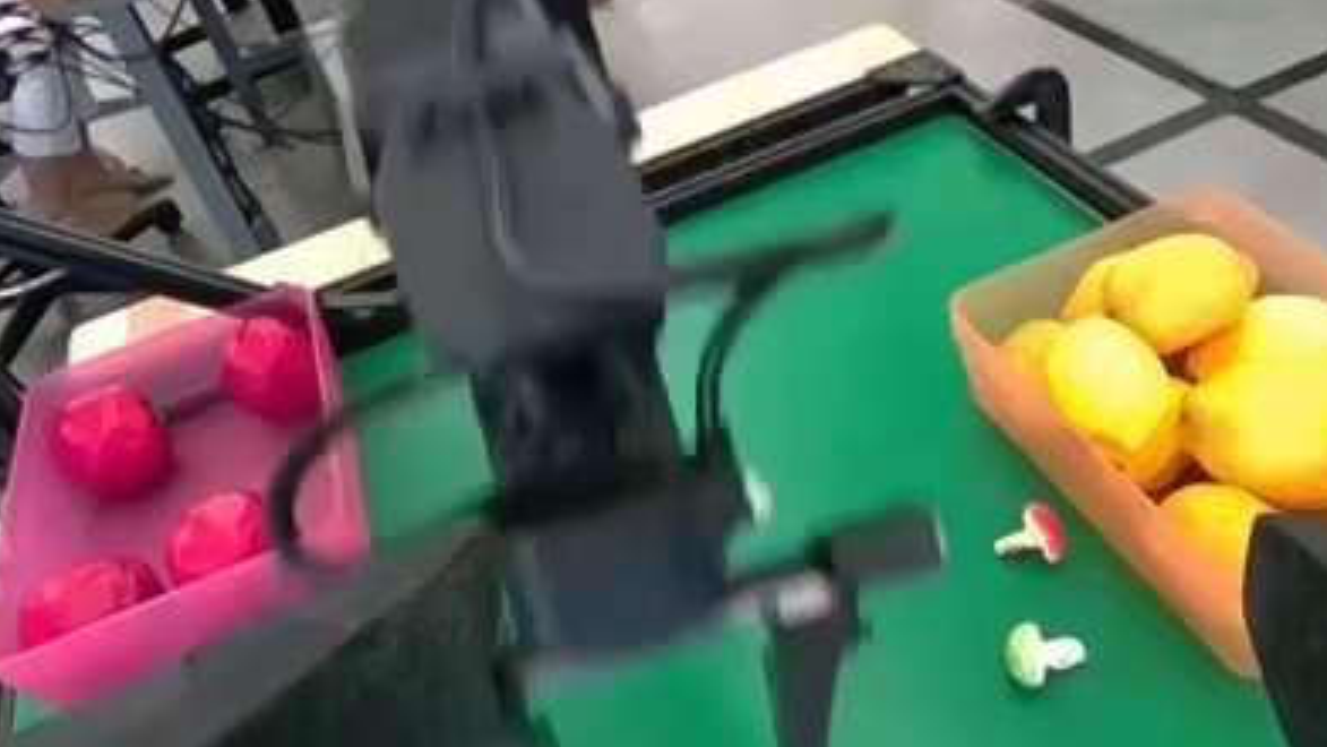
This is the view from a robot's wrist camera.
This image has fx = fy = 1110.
[request] Check this for me: is the yellow oval fruit @ (1179, 280) narrower than 0.04 m? Answer yes or no.
[reply] No
[request] From the camera's view, to reach the yellow oval fruit @ (1179, 280), which way must the round red toy fruit @ (215, 541) travel horizontally?
[reply] Right
[request] To head to the yellow oval fruit @ (1179, 280), should the round red toy fruit @ (215, 541) move down or up in the image?
[reply] Up
